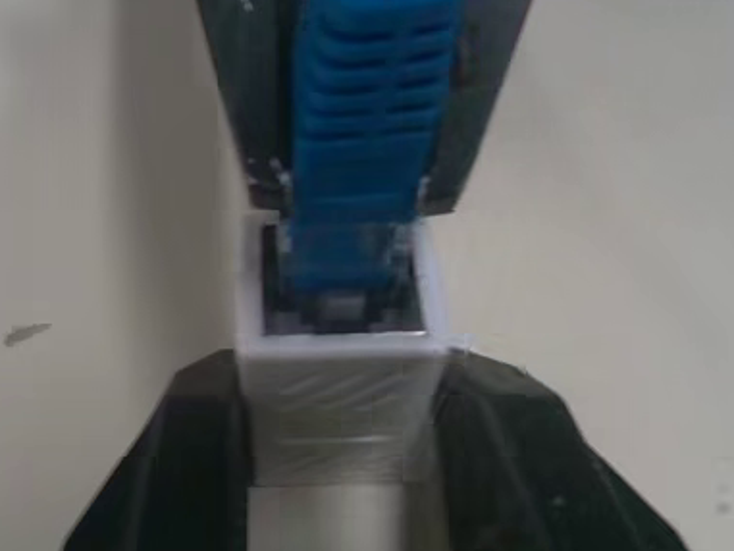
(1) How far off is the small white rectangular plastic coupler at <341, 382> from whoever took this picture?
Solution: 81 mm or so.
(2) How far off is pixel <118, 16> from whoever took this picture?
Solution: 149 mm or so.
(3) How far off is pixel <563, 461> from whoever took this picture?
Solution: 69 mm or so.
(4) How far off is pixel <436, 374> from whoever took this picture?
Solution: 82 mm or so.
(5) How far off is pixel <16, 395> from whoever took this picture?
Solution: 98 mm or so.
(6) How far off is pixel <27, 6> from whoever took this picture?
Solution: 148 mm or so.
